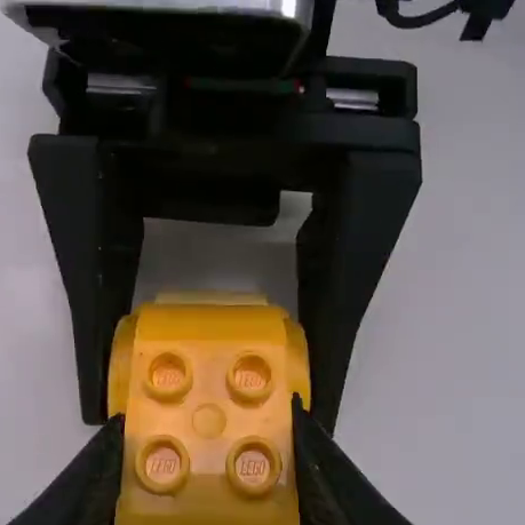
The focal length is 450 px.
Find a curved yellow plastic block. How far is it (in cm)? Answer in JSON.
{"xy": [204, 375], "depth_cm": 8.8}
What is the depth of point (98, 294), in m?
0.116
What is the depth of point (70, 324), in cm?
16.4
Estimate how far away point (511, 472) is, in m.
0.138
